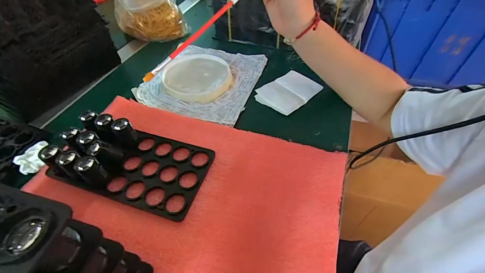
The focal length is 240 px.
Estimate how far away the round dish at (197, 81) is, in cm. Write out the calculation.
Edges: (161, 78), (232, 78)
True size ~ 12.7 cm
Size in pixels = 232 - 161 = 71 px
Depth = focal length * true size / size in pixels = 240 * 12.7 / 71 = 42.9 cm
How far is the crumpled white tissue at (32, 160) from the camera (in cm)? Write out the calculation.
Edges: (15, 164), (48, 143)
True size ~ 5.2 cm
Size in pixels = sqrt((48 - 15)**2 + (164 - 143)**2) = 39 px
Depth = focal length * true size / size in pixels = 240 * 5.2 / 39 = 32.0 cm
